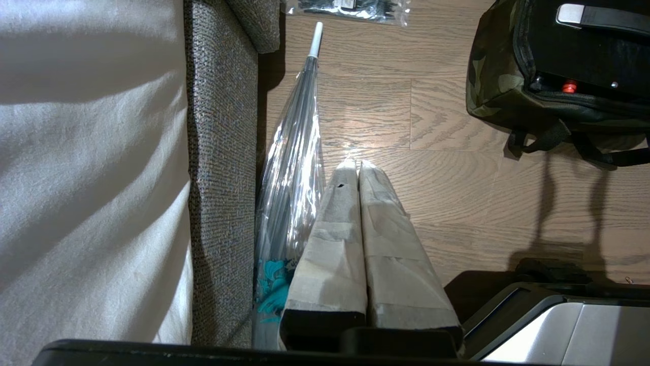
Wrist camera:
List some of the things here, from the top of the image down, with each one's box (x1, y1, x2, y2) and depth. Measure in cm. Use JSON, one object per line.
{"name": "camouflage bag", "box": [466, 0, 650, 166], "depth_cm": 47.9}
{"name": "gray fabric sofa", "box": [184, 0, 280, 348], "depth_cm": 33.6}
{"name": "white blanket", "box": [0, 0, 192, 366], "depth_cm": 16.8}
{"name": "clear plastic umbrella", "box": [253, 22, 324, 350], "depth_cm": 55.2}

